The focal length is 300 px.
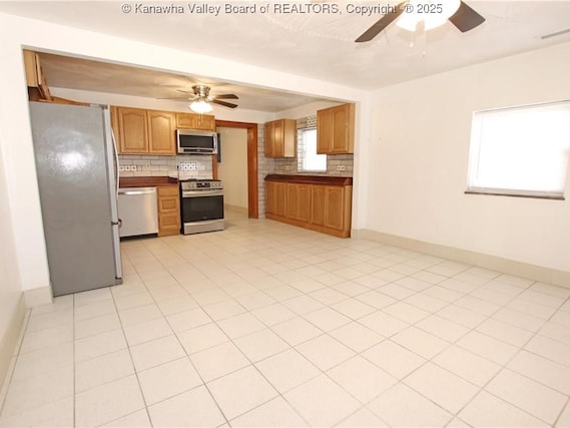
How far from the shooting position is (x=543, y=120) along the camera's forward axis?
10.2ft

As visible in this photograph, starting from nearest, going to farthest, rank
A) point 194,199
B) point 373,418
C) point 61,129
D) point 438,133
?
point 373,418 → point 61,129 → point 438,133 → point 194,199

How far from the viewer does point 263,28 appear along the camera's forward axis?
2.54 m

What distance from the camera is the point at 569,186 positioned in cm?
293

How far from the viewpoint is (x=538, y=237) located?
3166 millimetres

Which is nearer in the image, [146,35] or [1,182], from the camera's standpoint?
[1,182]

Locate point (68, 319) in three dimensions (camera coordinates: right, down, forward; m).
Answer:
(-1.74, 0.84, 2.38)

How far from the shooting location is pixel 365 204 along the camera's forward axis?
503cm

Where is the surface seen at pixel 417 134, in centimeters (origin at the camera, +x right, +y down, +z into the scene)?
(183, -109, 416)

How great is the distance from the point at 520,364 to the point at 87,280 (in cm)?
356

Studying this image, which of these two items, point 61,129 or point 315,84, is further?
point 315,84

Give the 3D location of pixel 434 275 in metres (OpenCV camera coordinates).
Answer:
(1.68, 0.69, 3.38)

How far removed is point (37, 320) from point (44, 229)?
31.3 inches

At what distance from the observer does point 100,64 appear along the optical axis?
3501mm

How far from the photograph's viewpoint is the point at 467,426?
1409 mm

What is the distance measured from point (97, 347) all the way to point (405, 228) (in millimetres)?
3973

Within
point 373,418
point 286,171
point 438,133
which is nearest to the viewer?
point 373,418

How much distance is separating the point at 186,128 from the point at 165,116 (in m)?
0.40

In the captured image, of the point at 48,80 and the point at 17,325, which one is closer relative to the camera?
the point at 17,325

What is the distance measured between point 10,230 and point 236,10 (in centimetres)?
248

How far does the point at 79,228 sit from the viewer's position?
282 cm

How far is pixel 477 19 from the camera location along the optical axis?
1.76 m

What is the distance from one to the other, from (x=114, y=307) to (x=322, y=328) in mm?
1796
